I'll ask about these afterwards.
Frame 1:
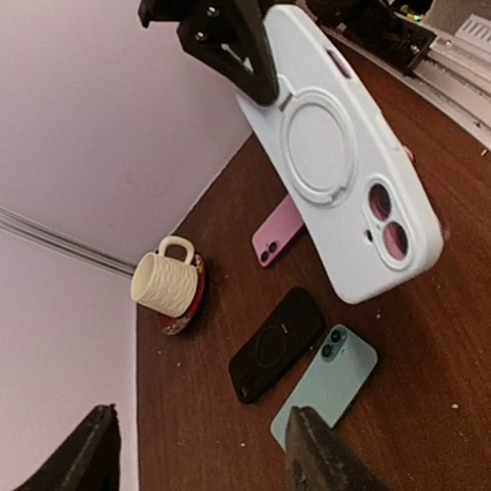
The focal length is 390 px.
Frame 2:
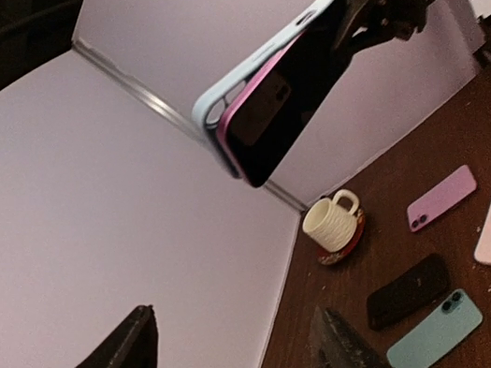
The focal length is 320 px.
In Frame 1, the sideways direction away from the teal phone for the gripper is left.
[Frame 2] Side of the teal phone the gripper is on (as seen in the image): left
